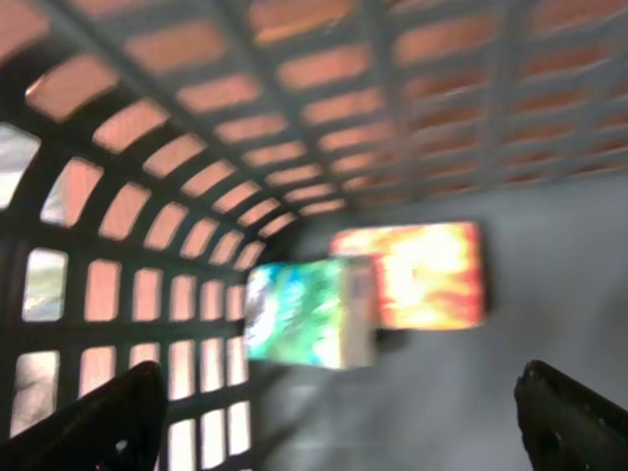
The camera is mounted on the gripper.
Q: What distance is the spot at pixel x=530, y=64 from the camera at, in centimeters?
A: Roughly 12.7 centimeters.
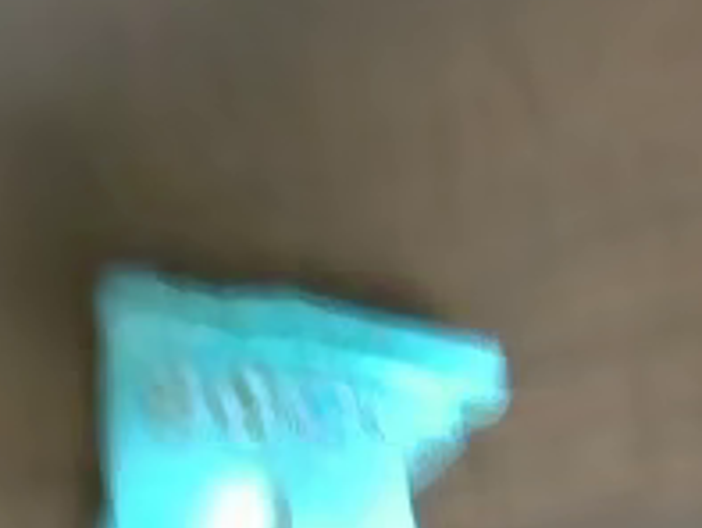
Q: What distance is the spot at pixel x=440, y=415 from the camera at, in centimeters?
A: Roughly 24.6 centimeters.
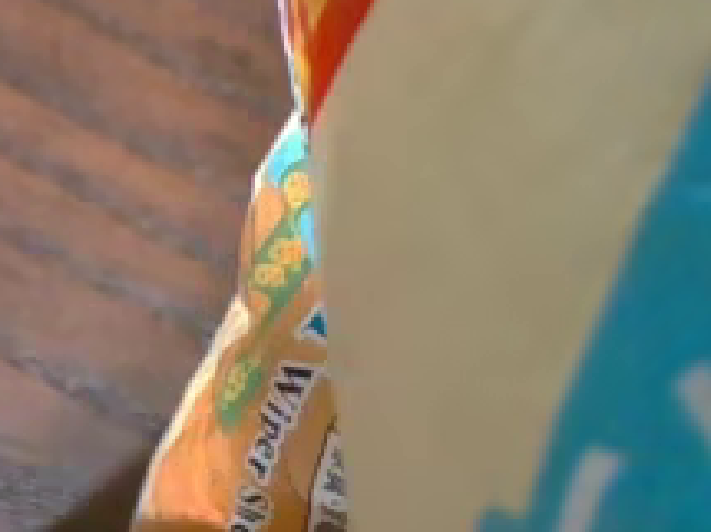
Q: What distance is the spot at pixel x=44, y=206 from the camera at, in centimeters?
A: Roughly 16.6 centimeters.
